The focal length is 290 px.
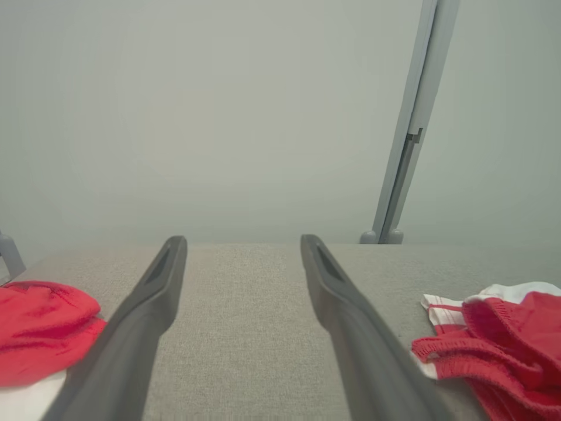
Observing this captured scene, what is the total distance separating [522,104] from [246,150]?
620 mm

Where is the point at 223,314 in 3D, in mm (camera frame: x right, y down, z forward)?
(-60, 111, 296)

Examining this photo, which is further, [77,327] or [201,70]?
[201,70]

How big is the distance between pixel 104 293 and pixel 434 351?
0.34 meters

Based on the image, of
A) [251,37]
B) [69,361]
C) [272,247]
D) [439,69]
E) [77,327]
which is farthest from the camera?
[439,69]

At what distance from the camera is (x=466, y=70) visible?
2.101 ft

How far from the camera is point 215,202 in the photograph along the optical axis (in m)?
0.69

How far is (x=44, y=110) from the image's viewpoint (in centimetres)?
55.2

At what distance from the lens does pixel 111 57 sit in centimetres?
53.8

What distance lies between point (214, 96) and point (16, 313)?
0.51m

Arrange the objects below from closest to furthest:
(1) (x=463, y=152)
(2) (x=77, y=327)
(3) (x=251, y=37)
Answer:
(2) (x=77, y=327) < (3) (x=251, y=37) < (1) (x=463, y=152)

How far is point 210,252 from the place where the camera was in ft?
1.39

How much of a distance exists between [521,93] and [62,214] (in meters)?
1.09

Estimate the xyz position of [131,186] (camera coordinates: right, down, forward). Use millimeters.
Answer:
(-350, -58, 648)

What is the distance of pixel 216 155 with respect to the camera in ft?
2.13

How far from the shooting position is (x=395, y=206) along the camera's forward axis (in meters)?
0.77

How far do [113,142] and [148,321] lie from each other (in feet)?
2.16

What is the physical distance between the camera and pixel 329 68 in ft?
1.99

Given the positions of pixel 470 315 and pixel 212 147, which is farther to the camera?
pixel 212 147

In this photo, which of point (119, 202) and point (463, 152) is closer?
point (119, 202)

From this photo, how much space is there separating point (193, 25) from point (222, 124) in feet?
0.62

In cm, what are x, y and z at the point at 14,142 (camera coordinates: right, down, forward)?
(-58.4, -15.2, 56.8)

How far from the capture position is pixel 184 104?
59.5cm
